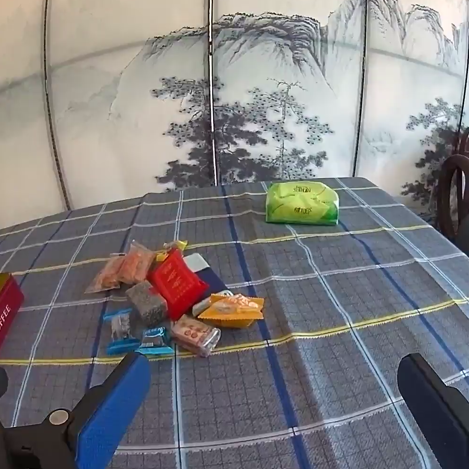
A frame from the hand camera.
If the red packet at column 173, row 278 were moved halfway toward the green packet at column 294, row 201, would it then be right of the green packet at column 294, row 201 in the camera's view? No.
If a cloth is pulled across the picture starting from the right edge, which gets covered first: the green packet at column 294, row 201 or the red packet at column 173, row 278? The green packet.
